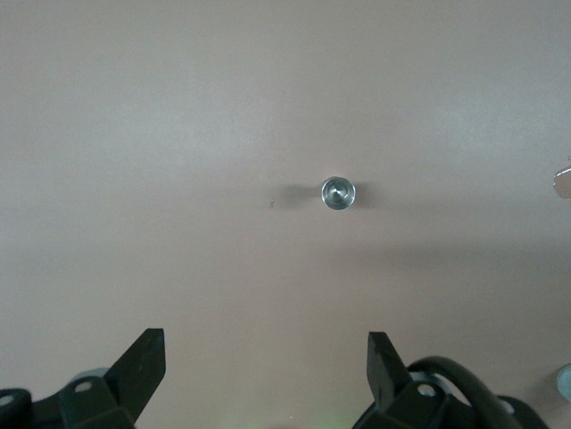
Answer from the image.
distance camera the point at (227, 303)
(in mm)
658 mm, roughly.
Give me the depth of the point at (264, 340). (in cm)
Roughly 66.6 cm from the viewpoint.
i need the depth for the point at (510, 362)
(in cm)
It's roughly 64.8 cm from the lens.
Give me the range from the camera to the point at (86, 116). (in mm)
Roughly 616 mm from the viewpoint.
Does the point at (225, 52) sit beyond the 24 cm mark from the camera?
Yep.
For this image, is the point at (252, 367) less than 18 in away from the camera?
Nope.
